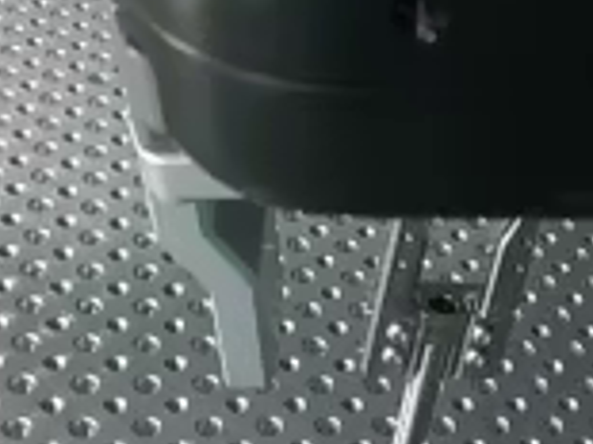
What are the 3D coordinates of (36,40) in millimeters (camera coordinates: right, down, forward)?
(-124, -86, 578)

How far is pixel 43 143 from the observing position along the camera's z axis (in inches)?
19.98

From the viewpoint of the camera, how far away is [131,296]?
0.43m

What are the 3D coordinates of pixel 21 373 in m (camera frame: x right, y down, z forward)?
(-0.092, 0.051, 0.395)

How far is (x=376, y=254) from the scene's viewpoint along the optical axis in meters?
0.47

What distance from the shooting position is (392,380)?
16.14 inches

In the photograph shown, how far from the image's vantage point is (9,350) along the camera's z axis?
15.87 inches

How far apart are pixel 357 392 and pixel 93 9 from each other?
0.29 m

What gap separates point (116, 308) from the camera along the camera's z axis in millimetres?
426

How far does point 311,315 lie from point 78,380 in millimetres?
91

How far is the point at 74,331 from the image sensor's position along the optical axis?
0.41 metres

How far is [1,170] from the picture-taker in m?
0.49

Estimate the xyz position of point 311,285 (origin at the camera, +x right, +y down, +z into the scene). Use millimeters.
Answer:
(6, 24, 450)

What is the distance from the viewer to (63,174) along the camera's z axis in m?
0.49
